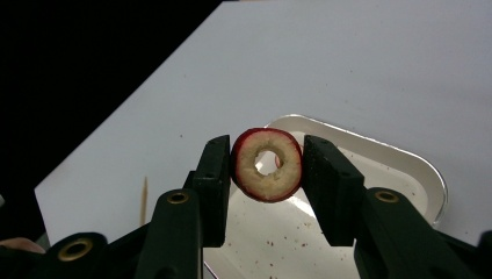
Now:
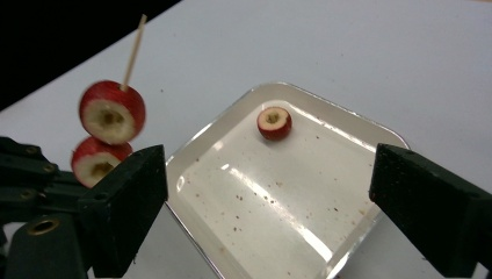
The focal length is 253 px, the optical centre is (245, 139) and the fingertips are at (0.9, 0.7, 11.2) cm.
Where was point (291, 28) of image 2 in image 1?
[295, 51]
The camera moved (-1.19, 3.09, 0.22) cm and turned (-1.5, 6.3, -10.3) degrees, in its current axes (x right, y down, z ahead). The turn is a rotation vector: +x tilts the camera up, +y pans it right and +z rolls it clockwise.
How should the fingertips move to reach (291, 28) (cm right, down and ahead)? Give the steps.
Match in image 1: (295, 51)
Lens distortion: small
With the camera's turn undone = (295, 51) rotated by (1.5, -6.3, 10.3) degrees = (282, 53)
Shift in y = 53 − 28 = 25 px
Pixels from centre = 53 − 139 = -86 px
Depth = (focal length × move down − pixels from centre × move ahead) / shift = (253 × 3.09 − (-86) × 0.22) / 25 = (781.77 − (-18.92)) / 25 = 800.69 / 25 = 32.0 cm
Right of the camera = (x − centre x) × depth / focal length = (291 − 245) × 32.0 / 253 = 5.8 cm
Down from the camera = (y − centre y) × depth / focal length = (28 − 139) × 32.0 / 253 = -14.0 cm
From the fingertips = (right, down, depth) − fingertips = (5.8, -14.0, 32.0) − (0.9, 0.7, 11.2) = (4.9, -14.7, 20.8) cm
Between the fingers? no
